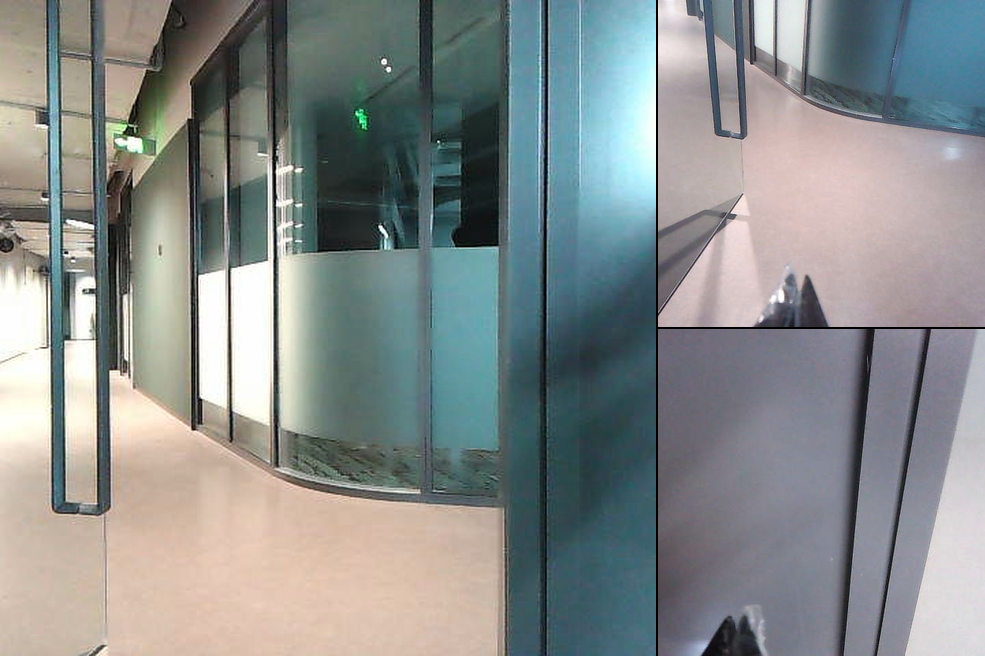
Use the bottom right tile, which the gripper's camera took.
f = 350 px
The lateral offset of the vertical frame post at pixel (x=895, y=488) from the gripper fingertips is 10 cm right.
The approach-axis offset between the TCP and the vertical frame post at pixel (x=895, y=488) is 16 cm.
